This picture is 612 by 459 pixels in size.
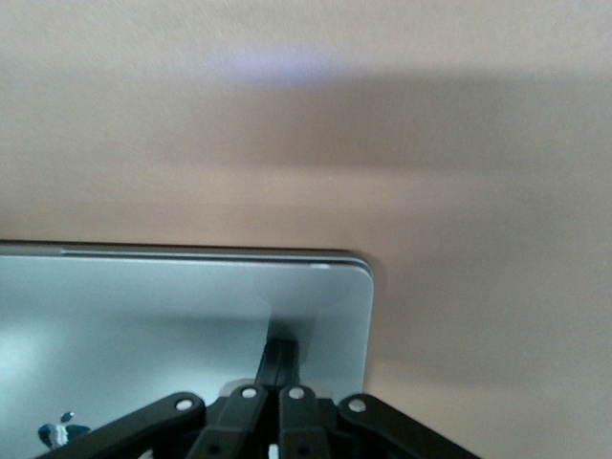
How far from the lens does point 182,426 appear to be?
4.03 inches

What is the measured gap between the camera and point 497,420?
19.6 centimetres

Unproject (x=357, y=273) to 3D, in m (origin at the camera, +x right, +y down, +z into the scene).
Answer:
(0.020, 0.017, 0.150)

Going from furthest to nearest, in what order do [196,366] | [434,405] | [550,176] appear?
[434,405]
[196,366]
[550,176]

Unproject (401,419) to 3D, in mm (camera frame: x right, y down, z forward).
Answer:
(26, 53, 103)

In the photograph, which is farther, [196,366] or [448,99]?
[196,366]

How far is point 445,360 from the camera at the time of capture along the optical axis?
0.179m

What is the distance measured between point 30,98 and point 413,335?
182 mm

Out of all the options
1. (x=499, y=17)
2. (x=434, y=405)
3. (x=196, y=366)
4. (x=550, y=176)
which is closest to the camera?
(x=499, y=17)

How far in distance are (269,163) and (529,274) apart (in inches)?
4.72

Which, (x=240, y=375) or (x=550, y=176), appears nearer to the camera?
(x=550, y=176)

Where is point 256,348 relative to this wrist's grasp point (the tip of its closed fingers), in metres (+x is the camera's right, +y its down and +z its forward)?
(-0.012, -0.007, 0.002)

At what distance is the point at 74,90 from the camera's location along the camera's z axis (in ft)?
0.424

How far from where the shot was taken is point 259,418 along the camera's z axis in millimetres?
106

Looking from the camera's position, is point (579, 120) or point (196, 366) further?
point (196, 366)

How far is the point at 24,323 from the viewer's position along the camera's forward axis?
0.163m

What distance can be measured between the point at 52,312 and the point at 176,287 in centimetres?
5.8

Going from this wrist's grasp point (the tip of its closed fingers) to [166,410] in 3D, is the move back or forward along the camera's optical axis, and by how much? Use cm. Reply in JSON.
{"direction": "back", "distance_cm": 5.8}

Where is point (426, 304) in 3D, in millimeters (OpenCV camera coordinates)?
(53, 33, 165)

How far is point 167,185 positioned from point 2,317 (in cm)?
10.0

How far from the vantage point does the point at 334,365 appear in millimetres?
171

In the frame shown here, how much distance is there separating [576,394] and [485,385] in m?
0.048

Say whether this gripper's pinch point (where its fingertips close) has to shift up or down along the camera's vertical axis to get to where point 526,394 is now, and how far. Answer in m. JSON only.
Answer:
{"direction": "down", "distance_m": 0.024}

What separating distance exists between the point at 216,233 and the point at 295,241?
0.106 feet

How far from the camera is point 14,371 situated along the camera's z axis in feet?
0.573

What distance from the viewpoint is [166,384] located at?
176mm

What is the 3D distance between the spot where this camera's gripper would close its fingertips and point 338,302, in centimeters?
3.9
